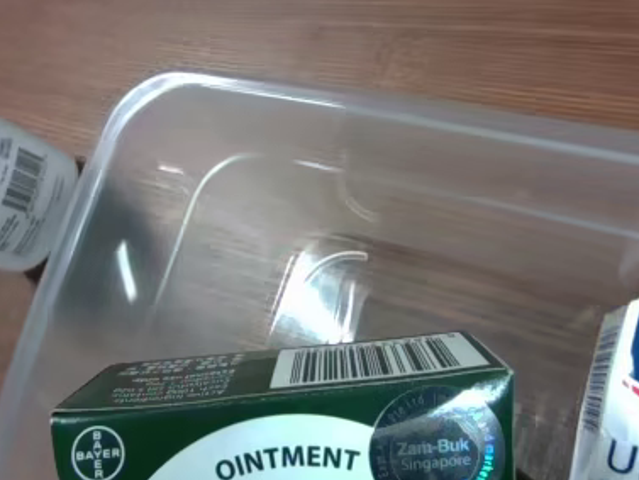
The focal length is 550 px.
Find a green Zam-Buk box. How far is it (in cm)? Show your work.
Position in the image: (302, 468)
Edge pixels: (56, 461), (512, 461)
Size in the image = 512 − 56 = 456 px
Real size ≈ 6.4 cm
Depth = focal length × real size / size in the image = 550 × 6.4 / 456 = 7.7 cm
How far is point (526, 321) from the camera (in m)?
0.185
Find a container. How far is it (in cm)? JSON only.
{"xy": [297, 216], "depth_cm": 22.2}
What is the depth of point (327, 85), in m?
0.228
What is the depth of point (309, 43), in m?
0.234
